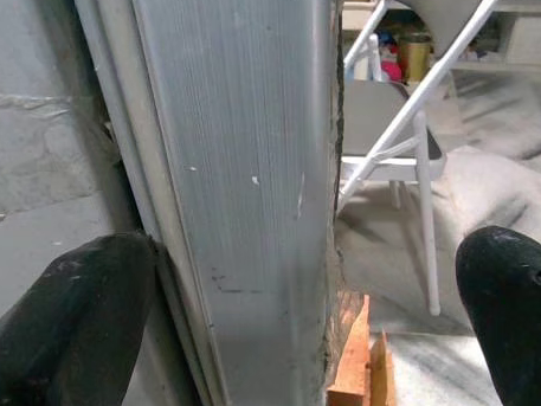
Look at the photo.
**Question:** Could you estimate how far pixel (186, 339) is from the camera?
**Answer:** Approx. 124 millimeters

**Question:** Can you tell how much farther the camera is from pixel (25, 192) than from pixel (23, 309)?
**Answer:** Approx. 25 millimeters

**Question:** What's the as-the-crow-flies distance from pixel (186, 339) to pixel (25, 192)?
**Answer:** Approx. 53 millimeters

